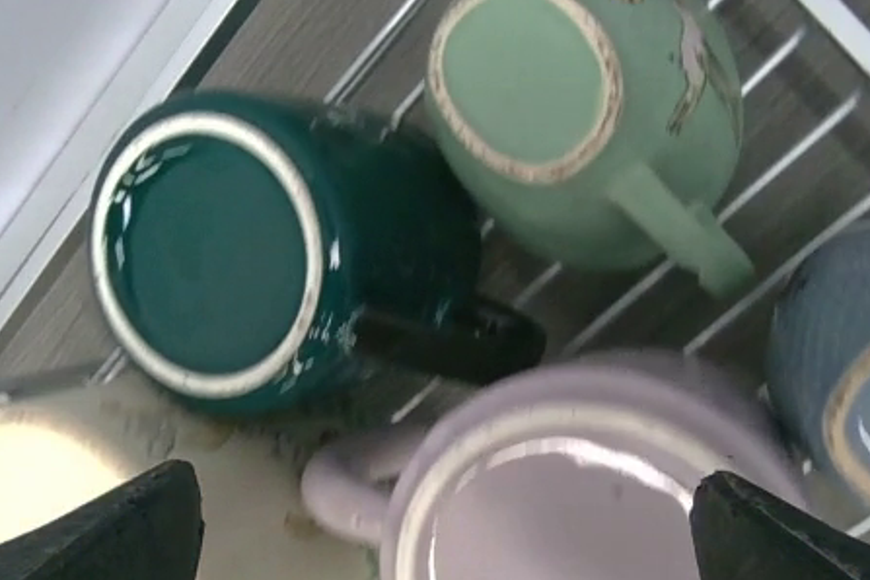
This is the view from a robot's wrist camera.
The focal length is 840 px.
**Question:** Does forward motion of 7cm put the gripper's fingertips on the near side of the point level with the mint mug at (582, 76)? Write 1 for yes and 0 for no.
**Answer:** 1

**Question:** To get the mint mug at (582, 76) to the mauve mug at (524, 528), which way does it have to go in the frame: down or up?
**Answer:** Down.

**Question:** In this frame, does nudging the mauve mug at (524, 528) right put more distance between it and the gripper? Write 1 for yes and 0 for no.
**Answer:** 1

